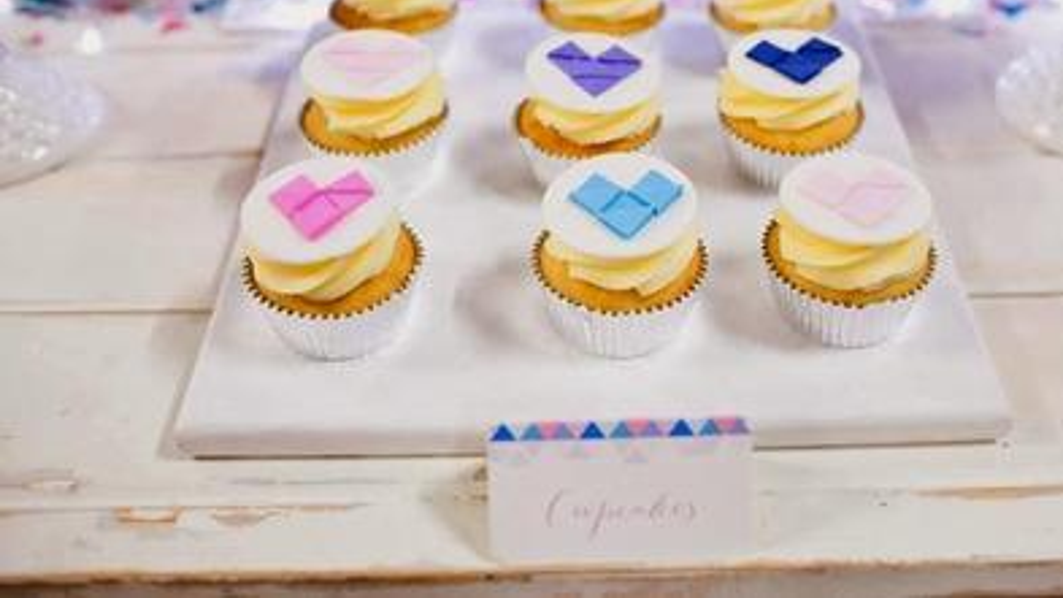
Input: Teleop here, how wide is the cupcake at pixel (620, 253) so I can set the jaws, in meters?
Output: 0.066
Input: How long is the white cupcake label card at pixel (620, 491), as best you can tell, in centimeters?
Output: 9.2
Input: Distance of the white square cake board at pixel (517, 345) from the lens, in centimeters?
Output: 87.3
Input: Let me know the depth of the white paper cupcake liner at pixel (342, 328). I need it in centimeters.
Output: 85.0
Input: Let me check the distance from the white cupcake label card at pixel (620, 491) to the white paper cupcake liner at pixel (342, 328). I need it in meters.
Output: 0.130
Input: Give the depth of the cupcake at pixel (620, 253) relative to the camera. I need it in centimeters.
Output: 83.9
